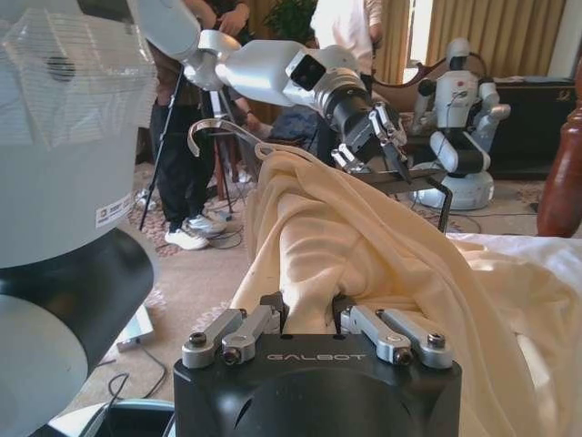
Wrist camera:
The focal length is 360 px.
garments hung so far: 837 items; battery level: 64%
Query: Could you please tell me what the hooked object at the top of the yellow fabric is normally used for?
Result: Hanging up clothes
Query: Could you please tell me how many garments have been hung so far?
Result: So far, 837 items have been hung.
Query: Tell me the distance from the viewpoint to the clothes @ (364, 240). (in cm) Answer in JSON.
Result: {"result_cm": 22.1}
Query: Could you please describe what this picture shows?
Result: A black gripper in the foreground faces a pale yellow garment on a hanger, with another robot arm reaching toward it and people and a white robot in the background.
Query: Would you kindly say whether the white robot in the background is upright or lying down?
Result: Upright
